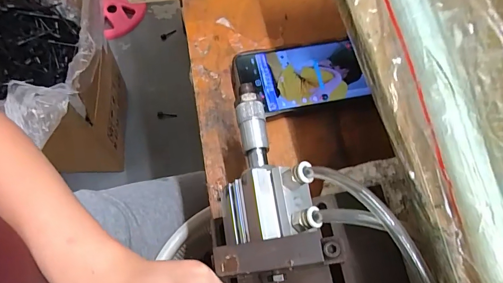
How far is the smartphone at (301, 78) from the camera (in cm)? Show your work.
Edge pixels: (234, 90), (359, 64)
Actual size parallel to the image plane: about 13.6 cm
Apparent size = sqrt((359 - 234)^2 + (90 - 64)^2) = 128 px
Focal length: about 340 px
Depth = focal length * actual size / apparent size = 340 * 13.6 / 128 = 36.1 cm
